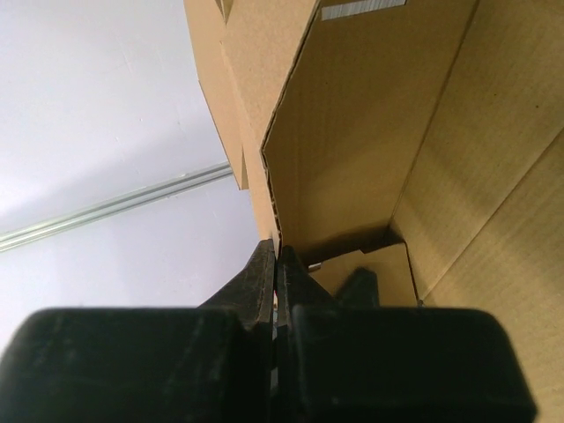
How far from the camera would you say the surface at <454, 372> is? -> 3.1cm.
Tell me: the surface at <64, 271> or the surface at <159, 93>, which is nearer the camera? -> The surface at <159, 93>.
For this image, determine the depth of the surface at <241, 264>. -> 81.2cm.
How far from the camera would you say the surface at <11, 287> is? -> 75.7cm.
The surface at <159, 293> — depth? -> 77.6cm.
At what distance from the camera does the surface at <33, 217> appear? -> 76.7cm.
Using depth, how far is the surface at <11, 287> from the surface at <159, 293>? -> 32.5cm.
